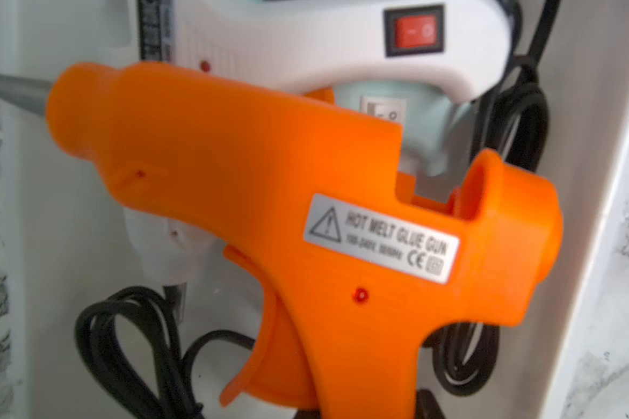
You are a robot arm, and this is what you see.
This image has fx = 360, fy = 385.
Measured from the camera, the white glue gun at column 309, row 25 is 8.8 cm away.
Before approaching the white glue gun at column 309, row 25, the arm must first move 1.3 cm to the left and 8.5 cm up.
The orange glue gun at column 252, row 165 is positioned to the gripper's left.
